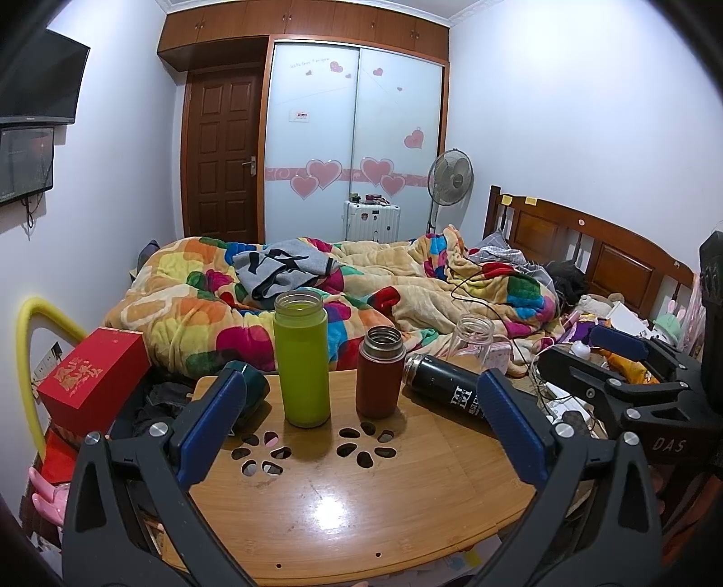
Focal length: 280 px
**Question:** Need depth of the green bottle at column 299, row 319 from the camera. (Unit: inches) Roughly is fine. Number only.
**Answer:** 11

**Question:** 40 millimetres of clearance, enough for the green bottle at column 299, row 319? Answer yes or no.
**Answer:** No

